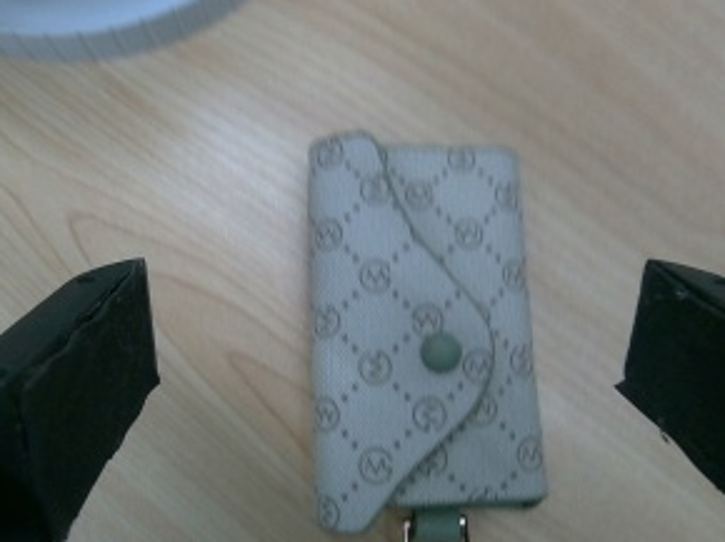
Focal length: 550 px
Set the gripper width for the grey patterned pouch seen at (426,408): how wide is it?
I'd say 6.2 cm.
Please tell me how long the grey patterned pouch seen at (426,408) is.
Around 10.2 cm long.
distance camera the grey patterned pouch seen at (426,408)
Estimated at 14.1 cm.
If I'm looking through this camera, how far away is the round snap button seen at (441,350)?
The depth is 14.4 cm.
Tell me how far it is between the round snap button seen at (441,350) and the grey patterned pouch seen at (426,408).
Around 1.5 cm.
